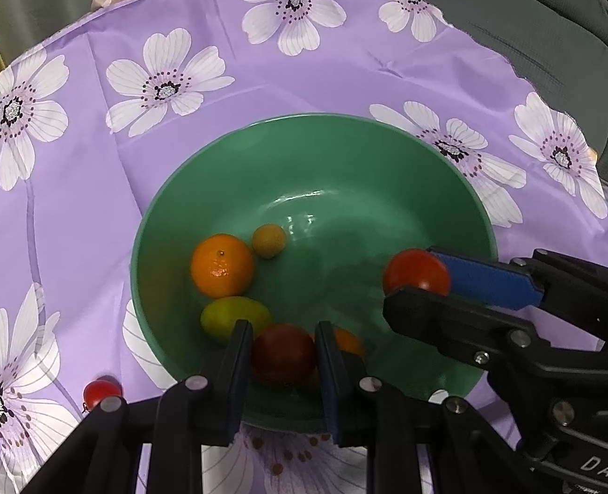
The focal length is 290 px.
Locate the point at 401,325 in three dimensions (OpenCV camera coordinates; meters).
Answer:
(0.033, 0.026, 0.091)

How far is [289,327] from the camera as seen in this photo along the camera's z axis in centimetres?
11.4

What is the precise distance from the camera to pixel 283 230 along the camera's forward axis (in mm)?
219

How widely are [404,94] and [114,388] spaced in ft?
1.771

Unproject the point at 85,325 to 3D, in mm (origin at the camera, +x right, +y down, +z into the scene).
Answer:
(-163, 58, 163)

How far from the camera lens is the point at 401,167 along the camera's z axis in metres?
0.198

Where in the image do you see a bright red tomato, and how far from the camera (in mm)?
[416,272], 97 mm

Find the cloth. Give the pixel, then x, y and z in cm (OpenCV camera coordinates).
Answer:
[76,148], at (-35.8, -16.2, 33.0)

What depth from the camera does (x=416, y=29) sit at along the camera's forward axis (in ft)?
1.459

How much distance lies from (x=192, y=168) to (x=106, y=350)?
148mm

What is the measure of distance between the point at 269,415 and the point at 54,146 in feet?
1.664

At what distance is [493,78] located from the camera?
0.366 meters

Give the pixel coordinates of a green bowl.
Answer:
(380, 171)

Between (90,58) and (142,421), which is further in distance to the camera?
(90,58)

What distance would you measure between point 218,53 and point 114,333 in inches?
20.28

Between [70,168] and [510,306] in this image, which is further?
[70,168]

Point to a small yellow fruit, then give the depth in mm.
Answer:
(268, 240), 208 mm

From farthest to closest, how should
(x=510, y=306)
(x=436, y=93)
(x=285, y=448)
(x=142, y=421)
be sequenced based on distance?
(x=436, y=93)
(x=285, y=448)
(x=510, y=306)
(x=142, y=421)

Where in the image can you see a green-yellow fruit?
(235, 319)

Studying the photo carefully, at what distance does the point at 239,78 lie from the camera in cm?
42.3

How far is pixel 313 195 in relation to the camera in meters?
0.240

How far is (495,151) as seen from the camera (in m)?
0.332

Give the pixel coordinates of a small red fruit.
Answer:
(101, 391)
